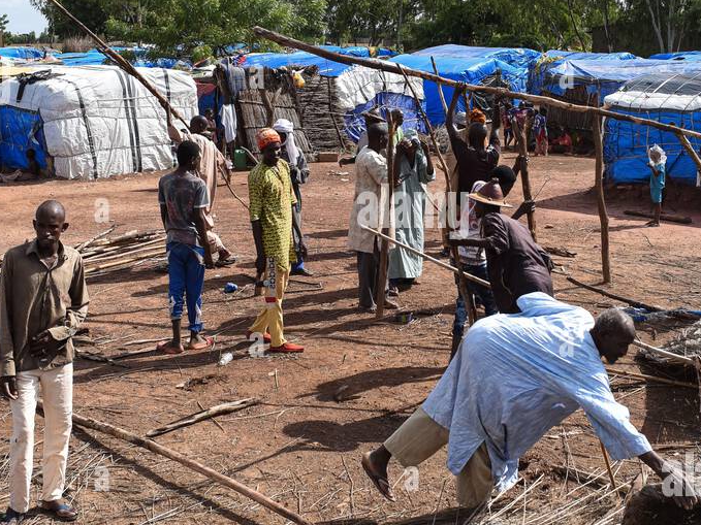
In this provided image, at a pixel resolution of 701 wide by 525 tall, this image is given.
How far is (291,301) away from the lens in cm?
984

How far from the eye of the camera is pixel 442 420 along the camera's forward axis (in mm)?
4538

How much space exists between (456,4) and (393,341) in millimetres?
34739

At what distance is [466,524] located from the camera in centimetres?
453

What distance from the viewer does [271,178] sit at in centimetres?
788

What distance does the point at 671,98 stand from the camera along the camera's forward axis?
18.5 metres

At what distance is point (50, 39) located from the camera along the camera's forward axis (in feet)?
188

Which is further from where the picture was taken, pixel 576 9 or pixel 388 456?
pixel 576 9

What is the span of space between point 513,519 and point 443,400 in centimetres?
74

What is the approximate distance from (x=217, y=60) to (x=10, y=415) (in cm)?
1971

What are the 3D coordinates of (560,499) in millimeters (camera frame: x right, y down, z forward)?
(1122, 1270, 4995)

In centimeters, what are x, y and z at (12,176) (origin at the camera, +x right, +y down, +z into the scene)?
(-729, -186, 2103)

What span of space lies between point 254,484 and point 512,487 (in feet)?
5.04

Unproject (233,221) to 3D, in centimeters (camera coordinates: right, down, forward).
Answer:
(-175, -63, 1447)

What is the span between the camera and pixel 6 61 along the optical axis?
26.9m

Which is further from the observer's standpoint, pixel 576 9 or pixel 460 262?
pixel 576 9

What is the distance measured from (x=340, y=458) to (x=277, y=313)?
225 cm

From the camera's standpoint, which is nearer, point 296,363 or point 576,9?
point 296,363

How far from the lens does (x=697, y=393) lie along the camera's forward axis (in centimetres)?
659

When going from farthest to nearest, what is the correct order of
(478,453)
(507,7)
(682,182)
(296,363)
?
(507,7) > (682,182) > (296,363) > (478,453)

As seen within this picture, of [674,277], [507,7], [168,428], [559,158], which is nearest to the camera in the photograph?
[168,428]

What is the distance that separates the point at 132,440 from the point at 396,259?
4.12 meters

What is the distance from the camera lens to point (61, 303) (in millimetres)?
4942
